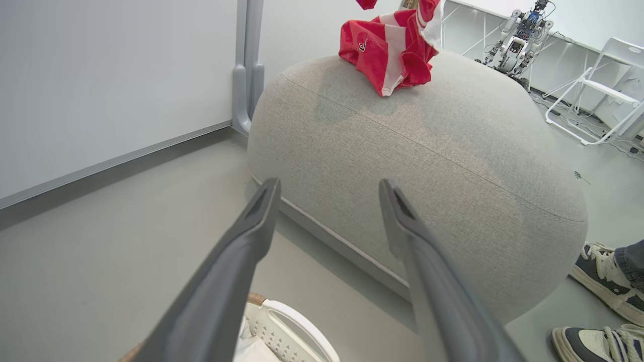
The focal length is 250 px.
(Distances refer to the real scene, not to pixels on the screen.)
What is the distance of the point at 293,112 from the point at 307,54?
558 mm

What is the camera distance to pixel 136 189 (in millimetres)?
546

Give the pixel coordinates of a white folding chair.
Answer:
(611, 92)

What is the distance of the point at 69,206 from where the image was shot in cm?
47.3

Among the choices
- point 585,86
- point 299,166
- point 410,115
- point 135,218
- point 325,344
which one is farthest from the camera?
point 585,86

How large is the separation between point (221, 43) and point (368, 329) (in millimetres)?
684

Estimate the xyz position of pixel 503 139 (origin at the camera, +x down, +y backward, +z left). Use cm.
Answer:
(-5.0, -35.8, -26.3)

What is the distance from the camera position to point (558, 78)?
3006mm

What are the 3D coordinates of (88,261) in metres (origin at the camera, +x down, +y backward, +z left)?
(0.154, -0.407, 0.412)

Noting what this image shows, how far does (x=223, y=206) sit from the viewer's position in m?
0.57

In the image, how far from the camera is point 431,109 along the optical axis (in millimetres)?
379

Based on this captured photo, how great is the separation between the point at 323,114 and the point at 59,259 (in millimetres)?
516

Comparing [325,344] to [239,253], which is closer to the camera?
[239,253]

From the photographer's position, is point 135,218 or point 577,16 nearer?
point 135,218

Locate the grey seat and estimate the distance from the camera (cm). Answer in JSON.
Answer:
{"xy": [427, 166], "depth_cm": 33.1}

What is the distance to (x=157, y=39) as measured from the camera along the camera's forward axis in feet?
1.48

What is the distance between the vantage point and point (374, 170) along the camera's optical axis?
35.4 cm

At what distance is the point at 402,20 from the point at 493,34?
148.51 inches

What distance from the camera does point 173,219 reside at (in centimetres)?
51.3
